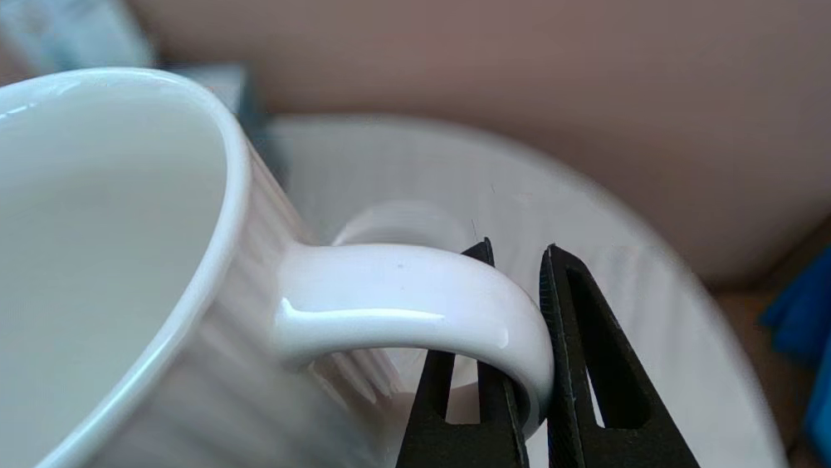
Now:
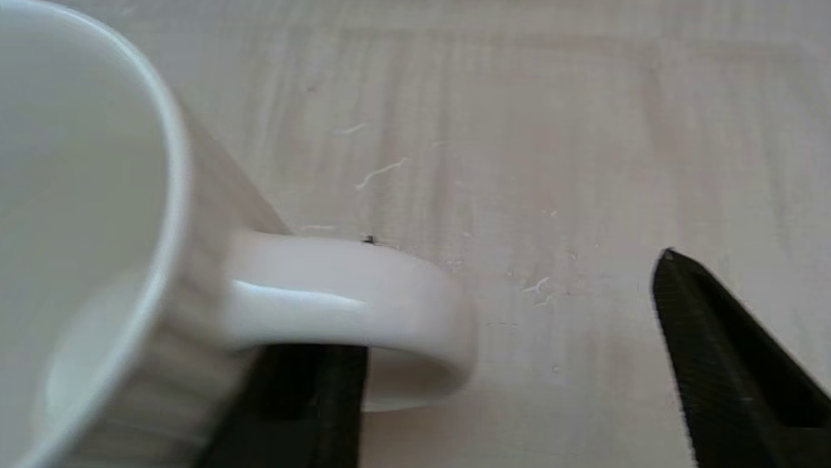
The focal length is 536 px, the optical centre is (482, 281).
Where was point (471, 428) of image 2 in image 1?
out of view
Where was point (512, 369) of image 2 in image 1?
out of view
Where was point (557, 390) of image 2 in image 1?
out of view
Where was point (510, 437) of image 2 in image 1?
out of view
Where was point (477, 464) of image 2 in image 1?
out of view
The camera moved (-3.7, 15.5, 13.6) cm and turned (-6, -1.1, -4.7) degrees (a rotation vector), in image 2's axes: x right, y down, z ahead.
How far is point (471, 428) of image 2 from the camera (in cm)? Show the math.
Same point in image 1: out of view, so can't triangulate
Estimated depth ≈ 14.7 cm
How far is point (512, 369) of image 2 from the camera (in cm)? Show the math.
Same point in image 1: out of view, so can't triangulate
Estimated depth ≈ 15.3 cm
